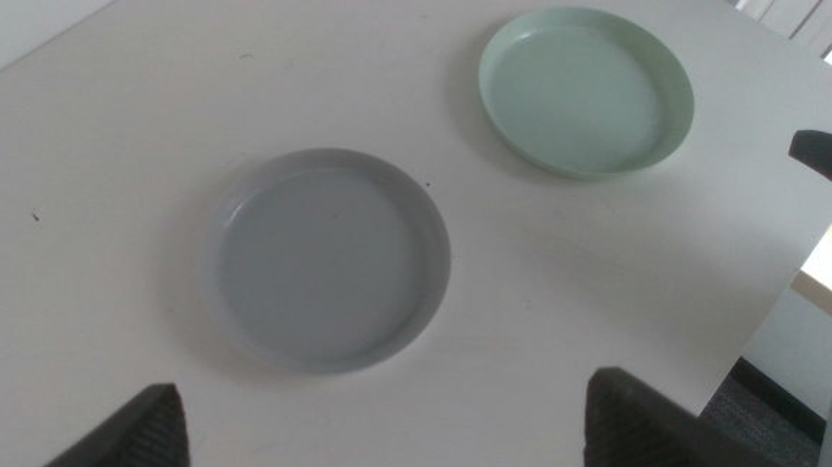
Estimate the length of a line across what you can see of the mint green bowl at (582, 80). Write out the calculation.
Real span ≈ 19.3 cm
Edge pixels: (481, 93), (692, 93)
Span in the image = 692 − 481 = 211 px
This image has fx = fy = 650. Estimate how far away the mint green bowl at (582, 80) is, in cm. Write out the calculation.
Distance = focal length × real span ÷ span in the image = 650 × 19.3 ÷ 211 = 59.5 cm
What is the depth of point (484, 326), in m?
0.495
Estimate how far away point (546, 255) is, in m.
0.527
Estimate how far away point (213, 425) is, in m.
0.452
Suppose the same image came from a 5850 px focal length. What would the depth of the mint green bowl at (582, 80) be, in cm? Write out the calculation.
Distance = focal length × real span ÷ span in the image = 5850 × 19.3 ÷ 211 = 535.1 cm
